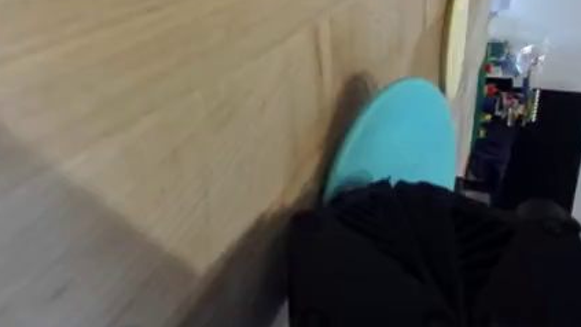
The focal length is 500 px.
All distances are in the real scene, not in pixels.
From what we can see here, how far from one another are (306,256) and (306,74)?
0.06 m

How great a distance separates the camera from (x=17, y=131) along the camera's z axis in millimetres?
68

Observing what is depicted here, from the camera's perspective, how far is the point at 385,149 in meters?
0.20

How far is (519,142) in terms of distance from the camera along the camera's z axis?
7.480 feet

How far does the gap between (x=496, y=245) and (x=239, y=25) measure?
105 mm

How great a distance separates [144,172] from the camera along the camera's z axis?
3.72 inches

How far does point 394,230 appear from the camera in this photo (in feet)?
0.54

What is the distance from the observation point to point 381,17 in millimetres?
241

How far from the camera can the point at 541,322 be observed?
0.426 ft

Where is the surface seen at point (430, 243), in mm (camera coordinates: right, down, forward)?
(44, 25, 160)

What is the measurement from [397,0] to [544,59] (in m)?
2.36

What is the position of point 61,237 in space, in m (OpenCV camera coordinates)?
(-0.036, 0.012, 0.078)

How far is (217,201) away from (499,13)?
99.75 inches

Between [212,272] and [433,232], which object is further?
[433,232]

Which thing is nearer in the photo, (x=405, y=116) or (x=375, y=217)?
(x=375, y=217)

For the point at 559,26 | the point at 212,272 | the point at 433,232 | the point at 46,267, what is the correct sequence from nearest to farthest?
1. the point at 46,267
2. the point at 212,272
3. the point at 433,232
4. the point at 559,26

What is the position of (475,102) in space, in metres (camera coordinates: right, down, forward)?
(0.352, -0.117, 0.960)

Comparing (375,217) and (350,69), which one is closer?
(375,217)

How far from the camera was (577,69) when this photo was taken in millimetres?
2268

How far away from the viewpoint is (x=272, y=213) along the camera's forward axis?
15.3cm

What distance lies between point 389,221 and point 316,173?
0.03 m

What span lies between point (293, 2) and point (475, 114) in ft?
2.97

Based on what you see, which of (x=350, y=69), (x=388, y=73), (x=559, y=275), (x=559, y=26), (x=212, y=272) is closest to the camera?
(x=212, y=272)
